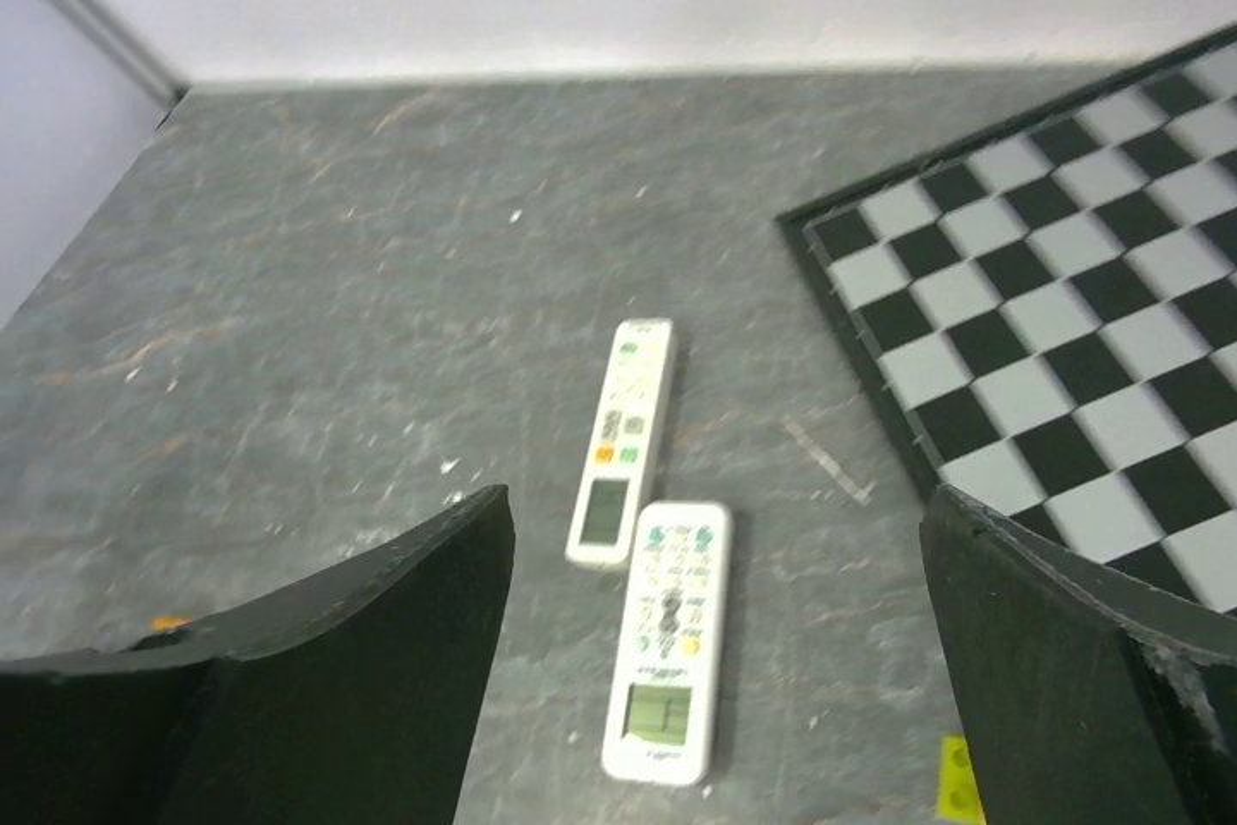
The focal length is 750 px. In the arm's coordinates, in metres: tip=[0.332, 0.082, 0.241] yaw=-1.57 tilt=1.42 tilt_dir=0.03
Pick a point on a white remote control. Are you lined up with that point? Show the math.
White remote control: at (670, 643)
Spot straight below the gripper: (832, 695)
Gap right in the image ≈ -0.073 m
Gap up in the image ≈ 0.023 m
Image right, in the arm's axes = (cos(yaw), sin(yaw)) = (cos(-1.57), sin(-1.57)) = (0.001, -1.000)
Image up, in the arm's axes = (-sin(yaw), cos(yaw)) = (1.000, 0.001)
Move = gap right × image right + gap up × image up = -0.073 × (0.001, -1.000) + 0.023 × (1.000, 0.001) = (0.023, 0.073) m
New position = tip + move = (0.332, 0.082) + (0.023, 0.073) = (0.355, 0.155) m
Distance to move = √(0.023² + 0.073²) = 0.077 m
Lined up (within 0.02 m)? 0.077 ≥ 0.02, so no
